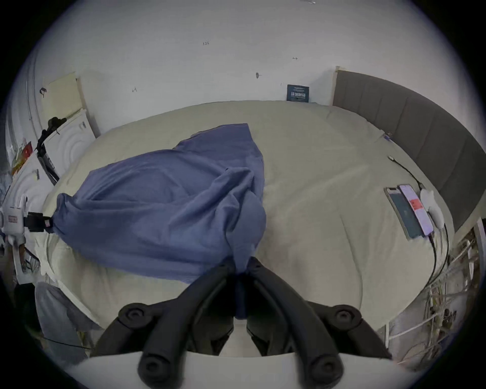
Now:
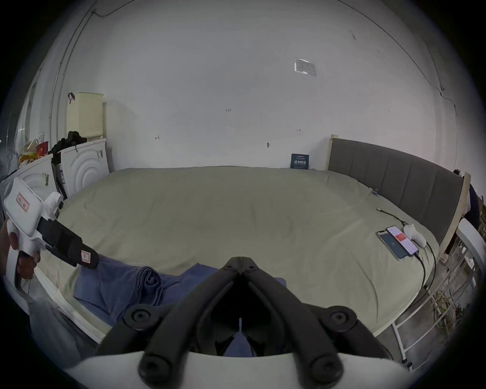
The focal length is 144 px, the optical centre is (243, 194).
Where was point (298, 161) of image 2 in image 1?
[296, 94]
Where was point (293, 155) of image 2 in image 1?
[289, 86]
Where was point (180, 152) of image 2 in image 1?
[159, 98]
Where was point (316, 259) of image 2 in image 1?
[276, 220]
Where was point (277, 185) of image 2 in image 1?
[259, 116]
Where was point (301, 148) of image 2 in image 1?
[300, 79]
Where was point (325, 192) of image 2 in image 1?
[321, 126]
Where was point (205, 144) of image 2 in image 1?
[185, 83]
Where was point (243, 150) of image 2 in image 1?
[229, 83]
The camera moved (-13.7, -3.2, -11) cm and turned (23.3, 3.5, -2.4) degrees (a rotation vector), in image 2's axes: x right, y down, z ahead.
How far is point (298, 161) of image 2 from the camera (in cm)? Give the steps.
In image 1: (296, 94)
Lens distortion: too large to triangulate
Depth by eye ≈ 122.0 cm
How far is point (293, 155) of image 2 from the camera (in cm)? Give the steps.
In image 1: (289, 86)
Lens distortion: too large to triangulate
Depth by eye ≈ 119.7 cm
